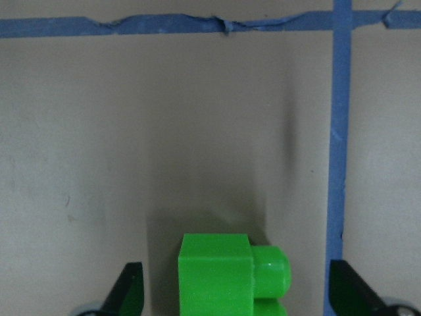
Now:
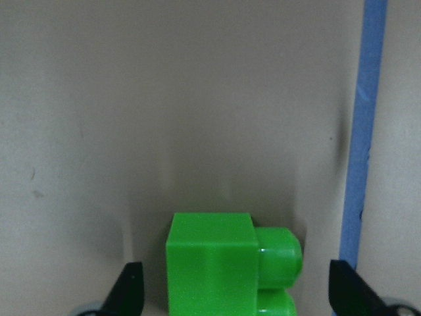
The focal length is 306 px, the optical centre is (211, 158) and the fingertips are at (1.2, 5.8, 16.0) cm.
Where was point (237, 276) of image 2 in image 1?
[235, 287]
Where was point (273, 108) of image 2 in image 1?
[263, 147]
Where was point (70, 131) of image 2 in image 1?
[99, 167]
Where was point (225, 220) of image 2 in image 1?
[226, 240]
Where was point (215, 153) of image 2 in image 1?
[217, 184]
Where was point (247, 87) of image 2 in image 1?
[241, 130]
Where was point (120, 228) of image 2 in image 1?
[138, 245]
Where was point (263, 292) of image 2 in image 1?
[259, 302]
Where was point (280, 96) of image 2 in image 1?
[269, 137]
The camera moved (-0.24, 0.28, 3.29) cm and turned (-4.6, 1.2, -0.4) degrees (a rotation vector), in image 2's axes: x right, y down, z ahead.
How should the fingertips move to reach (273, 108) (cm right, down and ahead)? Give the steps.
Same point in image 1: (263, 147)
Lens distortion: small
Without the rotation = (263, 147) rotated by (4.6, -1.2, 0.4) degrees = (257, 123)
Disparity in x = 257 − 273 = -16 px
Pixels from centre = 257 − 211 = 46 px
Depth = (focal length × move right − pixels from centre × move ahead) / disparity = (306 × (-0.24) − 46 × 3.29) / (-16) = (-73.44 − 151.34) / (-16) = -224.78 / (-16) = 14.0 cm
Right of the camera = (x − centre x) × depth / focal length = (273 − 211) × 14.0 / 306 = 2.8 cm
Down from the camera = (y − centre y) × depth / focal length = (108 − 158) × 14.0 / 306 = -2.3 cm
Offset = (right, down, depth) − fingertips = (2.8, -2.3, 14.0) − (1.2, 5.8, 16.0) = (1.6, -8.1, -2.0) cm
Between the fingers? no
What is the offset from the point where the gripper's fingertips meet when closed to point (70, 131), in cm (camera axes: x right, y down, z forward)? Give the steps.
Same point in image 1: (99, 167)
Lens distortion: small
Without the rotation = (99, 167) rotated by (4.6, -1.2, 0.4) degrees = (92, 142)
Disparity in x = 92 − 70 = 22 px
Pixels from centre = 92 − 211 = -119 px
Depth = (focal length × move right − pixels from centre × move ahead) / disparity = (306 × (-0.24) − (-119) × 3.29) / 22 = (-73.44 − (-391.51)) / 22 = 318.07 / 22 = 14.5 cm
Right of the camera = (x − centre x) × depth / focal length = (70 − 211) × 14.5 / 306 = -6.7 cm
Down from the camera = (y − centre y) × depth / focal length = (131 − 158) × 14.5 / 306 = -1.3 cm
Offset = (right, down, depth) − fingertips = (-6.7, -1.3, 14.5) − (1.2, 5.8, 16.0) = (-7.9, -7.1, -1.5) cm
Between the fingers? no
